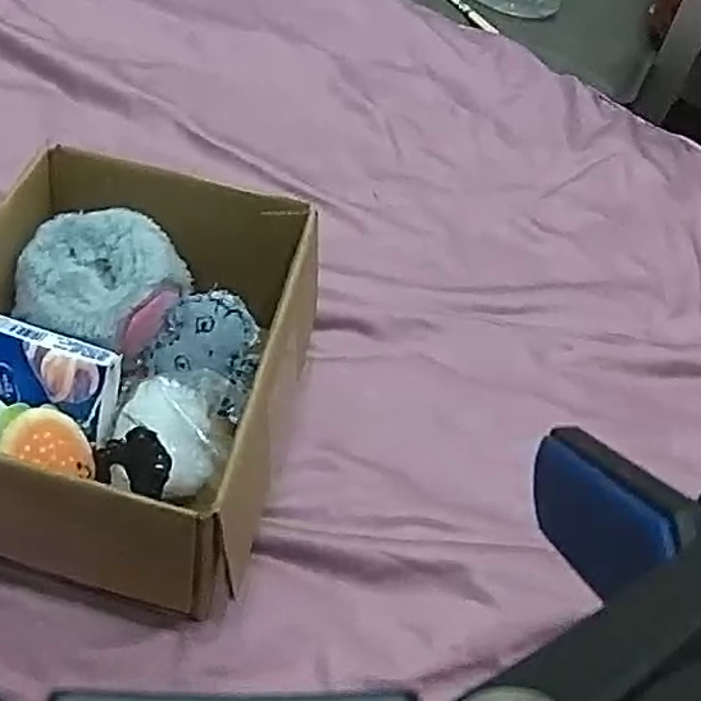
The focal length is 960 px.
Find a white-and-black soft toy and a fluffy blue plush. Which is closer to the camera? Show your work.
White-and-black soft toy: at (171, 445), depth ≈ 41.2 cm
Fluffy blue plush: at (95, 264), depth ≈ 47.3 cm
Compare the depths: 41.2 < 47.3
Closer to the camera: white-and-black soft toy
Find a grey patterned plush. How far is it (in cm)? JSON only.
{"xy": [209, 335], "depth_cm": 47.4}
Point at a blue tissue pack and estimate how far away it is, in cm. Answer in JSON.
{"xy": [42, 365], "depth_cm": 43.8}
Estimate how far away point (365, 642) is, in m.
0.390
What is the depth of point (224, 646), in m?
0.384
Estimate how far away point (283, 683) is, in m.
0.370
